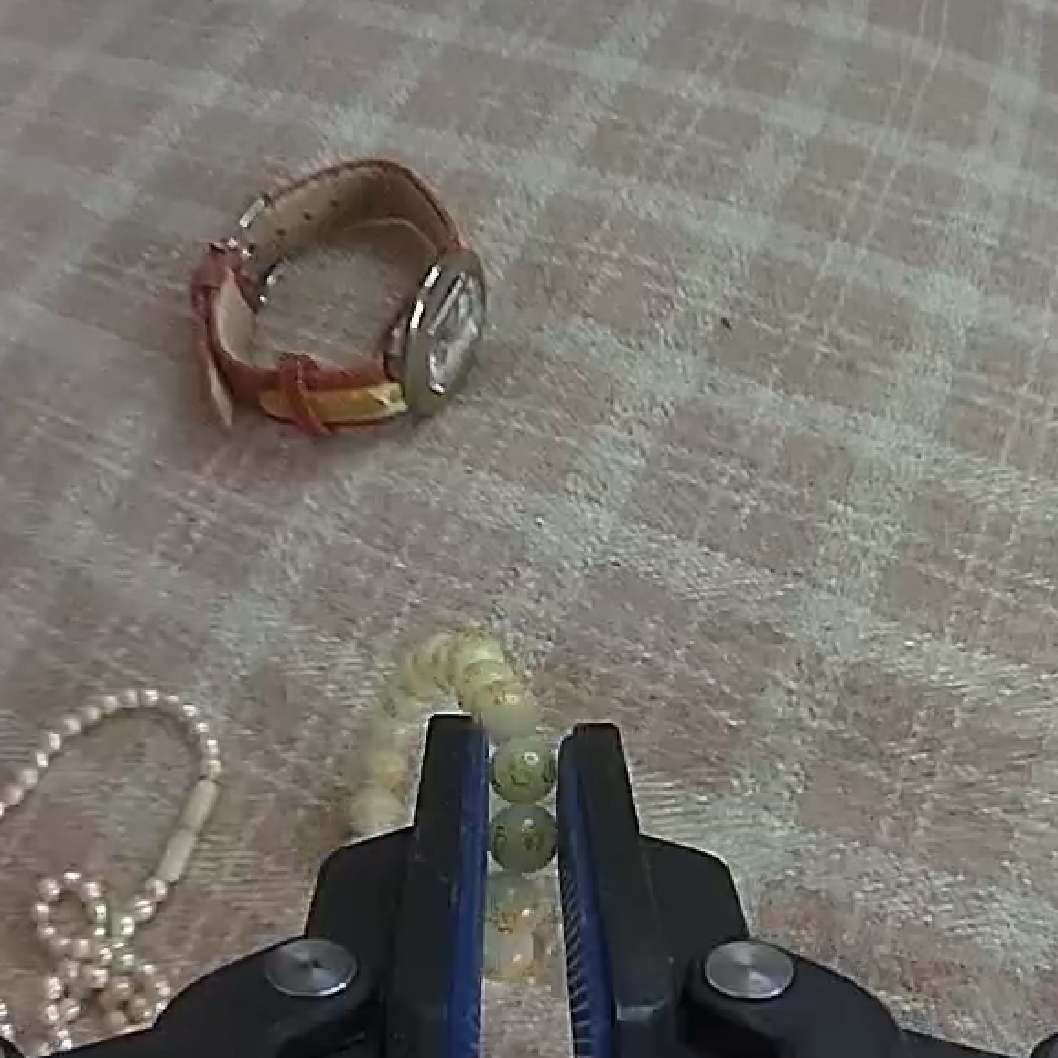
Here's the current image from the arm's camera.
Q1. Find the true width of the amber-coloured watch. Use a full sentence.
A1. Edge to edge, the amber-coloured watch spans 5.6 cm.

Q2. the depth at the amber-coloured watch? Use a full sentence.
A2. From the viewpoint of this photo, the amber-coloured watch is 20.6 cm away.

